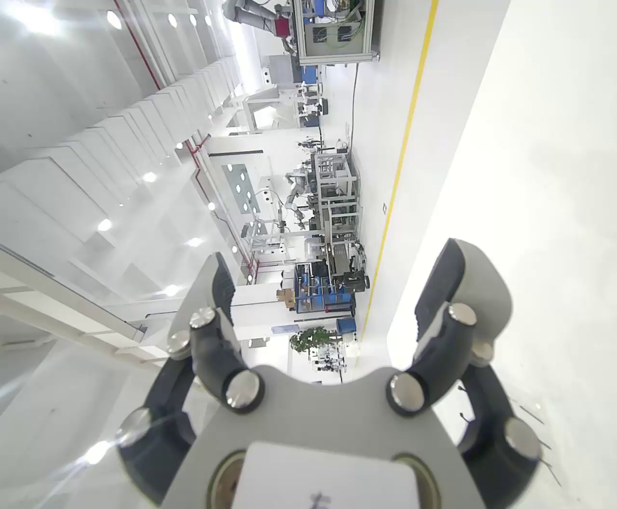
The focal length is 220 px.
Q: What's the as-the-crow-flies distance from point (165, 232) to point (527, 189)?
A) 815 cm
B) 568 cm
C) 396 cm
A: B
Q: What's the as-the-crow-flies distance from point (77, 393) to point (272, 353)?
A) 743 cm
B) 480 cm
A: B
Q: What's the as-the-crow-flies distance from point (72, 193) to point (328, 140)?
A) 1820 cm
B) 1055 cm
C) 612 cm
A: C
